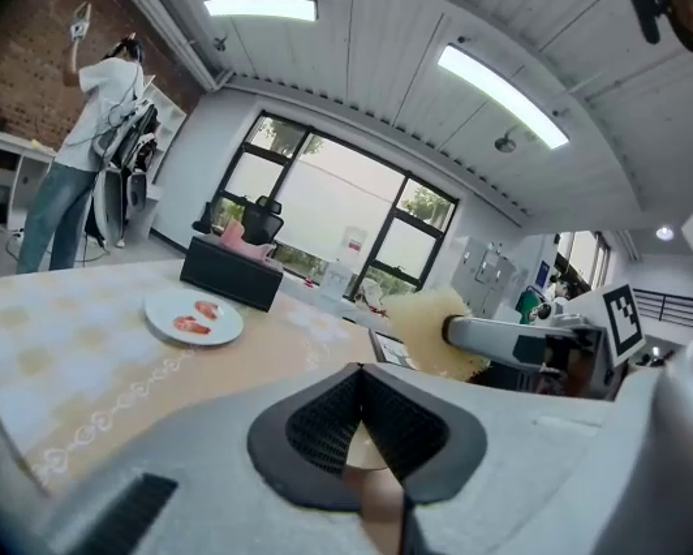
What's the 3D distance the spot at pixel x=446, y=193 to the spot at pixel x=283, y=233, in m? around 2.70 meters
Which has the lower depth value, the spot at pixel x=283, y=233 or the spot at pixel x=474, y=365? the spot at pixel x=474, y=365
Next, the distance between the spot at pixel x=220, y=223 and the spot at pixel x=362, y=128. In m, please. around 2.63 meters
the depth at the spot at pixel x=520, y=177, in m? around 1.91 meters
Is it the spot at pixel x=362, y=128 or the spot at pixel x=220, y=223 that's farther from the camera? the spot at pixel x=220, y=223
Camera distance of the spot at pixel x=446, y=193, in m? around 2.85 meters
